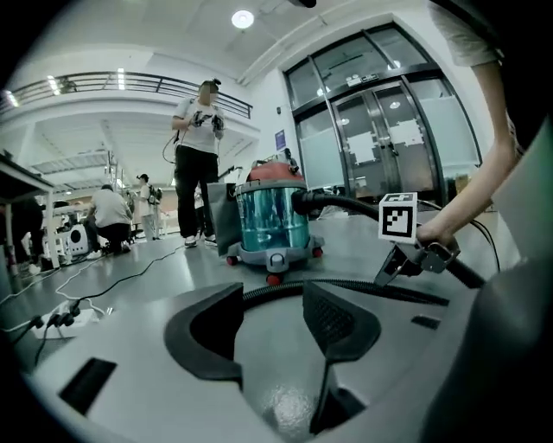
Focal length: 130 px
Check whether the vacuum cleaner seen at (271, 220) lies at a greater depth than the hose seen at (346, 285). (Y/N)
Y
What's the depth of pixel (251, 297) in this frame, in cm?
I'd say 30.2 cm.
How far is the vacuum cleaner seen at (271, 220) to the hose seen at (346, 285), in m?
Close to 0.303 m.
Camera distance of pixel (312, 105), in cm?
Depth: 243.8 cm.
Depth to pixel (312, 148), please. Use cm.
279.6 cm.
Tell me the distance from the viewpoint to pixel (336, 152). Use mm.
Roughly 2431 mm.
